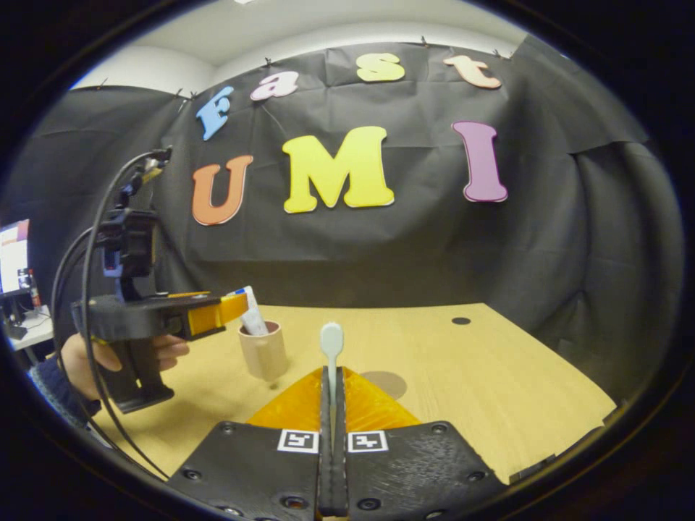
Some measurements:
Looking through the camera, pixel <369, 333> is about 21.8 in away.
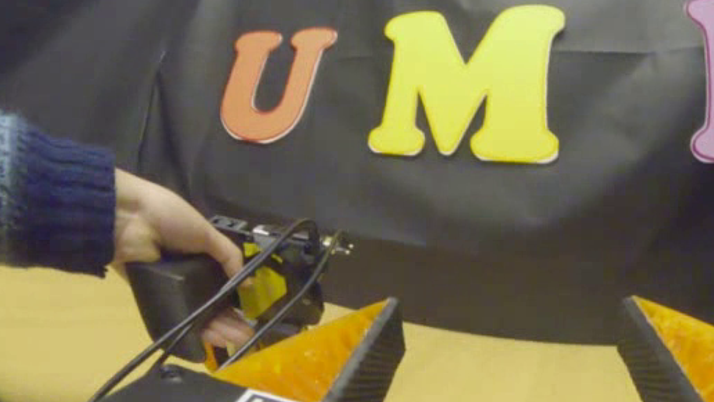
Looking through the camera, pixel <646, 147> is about 21.6 in away.
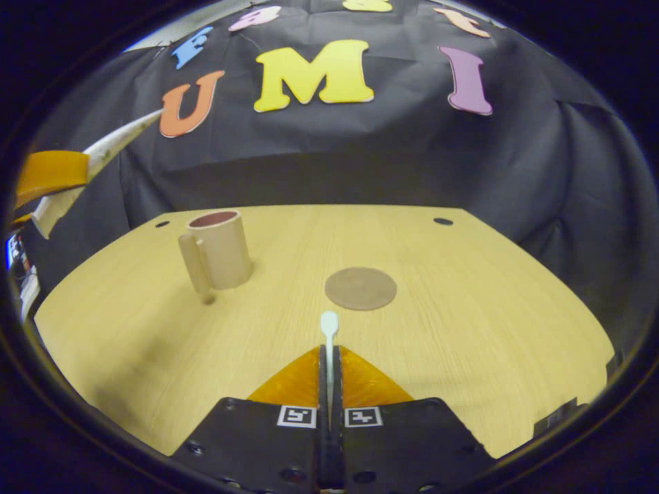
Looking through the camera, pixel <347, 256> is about 14.8 in away.
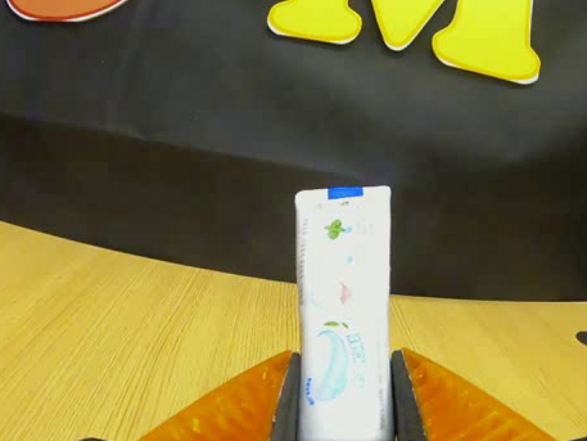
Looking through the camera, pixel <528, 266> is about 19.6 in away.
